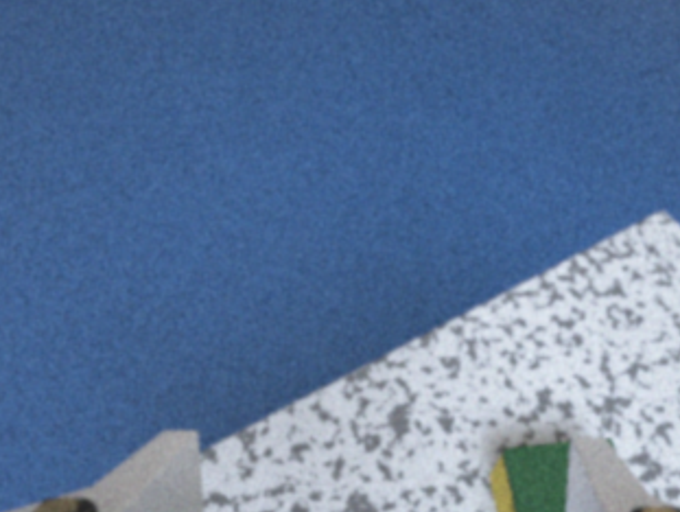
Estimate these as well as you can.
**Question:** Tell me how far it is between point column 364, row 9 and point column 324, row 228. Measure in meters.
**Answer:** Roughly 1.08 metres.

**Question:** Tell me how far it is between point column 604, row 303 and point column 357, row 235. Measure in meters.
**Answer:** Roughly 1.28 metres.

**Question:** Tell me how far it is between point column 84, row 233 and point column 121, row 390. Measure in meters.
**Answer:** Roughly 0.47 metres.

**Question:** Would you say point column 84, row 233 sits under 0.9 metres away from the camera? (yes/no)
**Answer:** No.

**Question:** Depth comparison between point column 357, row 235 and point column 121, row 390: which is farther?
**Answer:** Point column 357, row 235.

